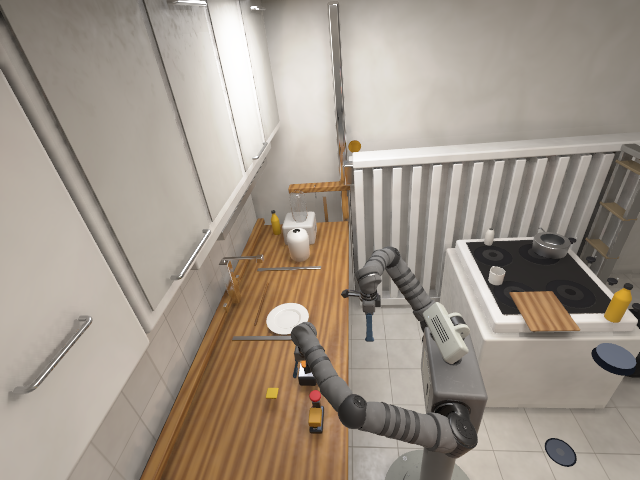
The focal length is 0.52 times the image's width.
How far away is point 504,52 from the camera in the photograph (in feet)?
7.978

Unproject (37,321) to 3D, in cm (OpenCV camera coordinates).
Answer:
(-51.1, 14.7, 61.5)

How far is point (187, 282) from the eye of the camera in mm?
1945

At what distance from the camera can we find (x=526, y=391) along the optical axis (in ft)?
7.453

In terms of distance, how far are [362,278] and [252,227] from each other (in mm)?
2135

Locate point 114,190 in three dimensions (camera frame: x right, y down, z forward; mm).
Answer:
(-489, -118, 811)

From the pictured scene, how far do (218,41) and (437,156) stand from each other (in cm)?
162.6

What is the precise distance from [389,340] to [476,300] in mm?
943

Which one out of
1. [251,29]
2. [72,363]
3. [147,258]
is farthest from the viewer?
[251,29]

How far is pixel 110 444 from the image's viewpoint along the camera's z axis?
131.1cm

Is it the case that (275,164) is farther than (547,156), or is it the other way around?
(275,164)

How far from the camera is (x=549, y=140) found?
245.3cm

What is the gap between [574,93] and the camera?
254.3 centimetres

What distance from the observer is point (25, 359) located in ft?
1.937

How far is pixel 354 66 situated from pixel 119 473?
8.989 ft

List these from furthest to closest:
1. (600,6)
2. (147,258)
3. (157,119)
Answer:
1. (600,6)
2. (157,119)
3. (147,258)

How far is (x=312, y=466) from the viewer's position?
4.561 ft

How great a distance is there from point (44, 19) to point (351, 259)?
2860mm

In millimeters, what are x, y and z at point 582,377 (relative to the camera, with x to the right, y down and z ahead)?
(1661, 870, 2154)

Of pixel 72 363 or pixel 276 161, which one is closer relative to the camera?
pixel 72 363

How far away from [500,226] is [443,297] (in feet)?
2.493

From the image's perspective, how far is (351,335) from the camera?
120.96 inches
